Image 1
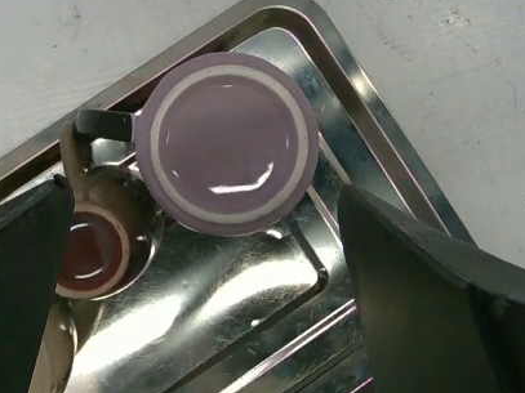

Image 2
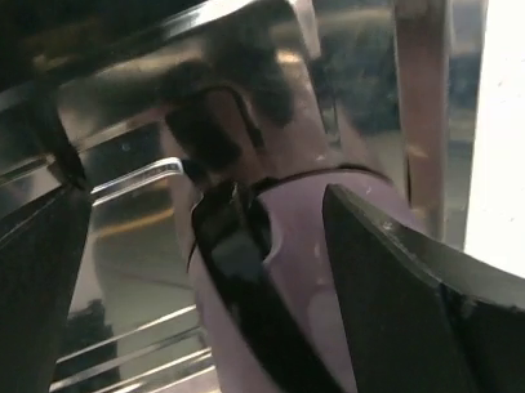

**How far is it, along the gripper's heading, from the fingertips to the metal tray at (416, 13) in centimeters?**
About 2.8 centimeters, forward only.

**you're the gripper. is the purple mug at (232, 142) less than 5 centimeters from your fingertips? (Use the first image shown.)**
no

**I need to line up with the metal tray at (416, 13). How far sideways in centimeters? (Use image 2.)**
5.6 centimeters right, roughly.

